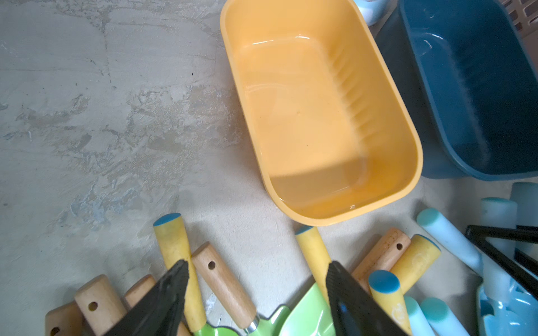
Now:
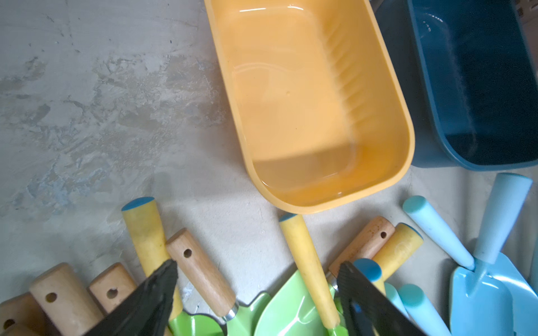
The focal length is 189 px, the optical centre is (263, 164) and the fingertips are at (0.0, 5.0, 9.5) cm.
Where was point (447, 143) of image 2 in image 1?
[454, 154]
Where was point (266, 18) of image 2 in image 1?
[276, 47]
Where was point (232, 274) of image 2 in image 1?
[252, 287]
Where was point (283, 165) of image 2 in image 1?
[297, 180]
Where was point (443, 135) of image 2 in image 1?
[450, 146]
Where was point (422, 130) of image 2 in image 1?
[432, 142]
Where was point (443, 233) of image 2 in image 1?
[460, 244]
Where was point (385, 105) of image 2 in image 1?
[391, 120]
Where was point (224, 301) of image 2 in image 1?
[246, 313]
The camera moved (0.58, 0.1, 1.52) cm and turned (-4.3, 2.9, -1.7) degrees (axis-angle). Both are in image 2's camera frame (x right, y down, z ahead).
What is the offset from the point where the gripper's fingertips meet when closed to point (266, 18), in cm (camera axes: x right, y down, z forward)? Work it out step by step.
Same point in image 1: (276, 47)
Lens distortion: small
Without the rotation = (276, 47) rotated by (4.3, -2.9, 1.7) degrees = (271, 27)
Shift in y = 27 - 18 = 9 px, too small to triangulate
Depth ~ 23.2 cm
Right of the camera ~ 0.3 cm
Down from the camera ~ -16.8 cm
From the fingertips = (right, down, depth) - fingertips = (0.3, -16.8, 23.2) - (0.0, 5.0, 9.5) = (0.3, -21.8, 13.7) cm
Between the fingers? no
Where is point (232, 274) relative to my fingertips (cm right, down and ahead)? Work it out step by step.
Same point in image 1: (252, 287)
Lens distortion: small
Without the rotation = (252, 287) rotated by (4.3, -2.9, 1.7) degrees = (240, 268)
Shift in x = 240 - 232 = 8 px, too small to triangulate
Depth ~ 19.0 cm
Right of the camera ~ -3.1 cm
Down from the camera ~ 10.4 cm
From the fingertips = (right, down, depth) - fingertips = (-3.1, 10.4, 19.0) - (0.0, 5.0, 9.5) = (-3.1, 5.4, 9.5) cm
Between the fingers? no
